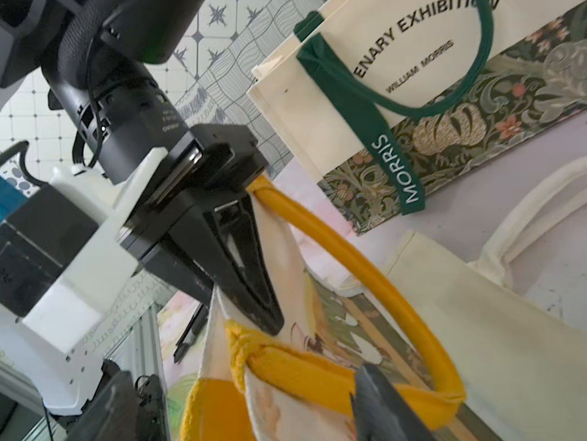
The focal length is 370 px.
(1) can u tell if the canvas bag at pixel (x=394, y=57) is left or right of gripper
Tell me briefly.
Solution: From the hand's current position, the canvas bag at pixel (x=394, y=57) is to the right.
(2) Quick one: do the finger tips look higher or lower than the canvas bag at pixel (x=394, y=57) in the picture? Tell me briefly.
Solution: In the picture, the finger tips appear lower than the canvas bag at pixel (x=394, y=57).
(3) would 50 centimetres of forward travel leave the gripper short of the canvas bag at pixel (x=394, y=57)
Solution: No.
